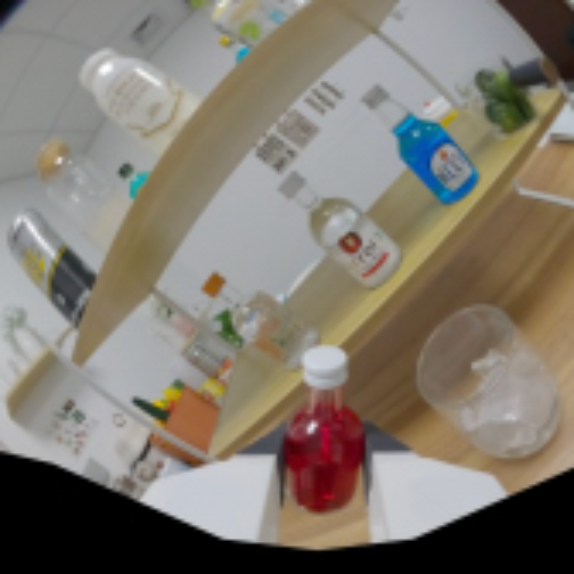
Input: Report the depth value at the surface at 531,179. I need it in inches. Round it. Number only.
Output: 13
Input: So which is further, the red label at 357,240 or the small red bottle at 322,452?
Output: red label
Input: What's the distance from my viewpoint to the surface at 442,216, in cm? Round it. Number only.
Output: 19
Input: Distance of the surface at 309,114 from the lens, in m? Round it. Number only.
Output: 1.71
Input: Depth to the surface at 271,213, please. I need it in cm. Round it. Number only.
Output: 197
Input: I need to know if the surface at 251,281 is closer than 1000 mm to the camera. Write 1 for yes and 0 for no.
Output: 0
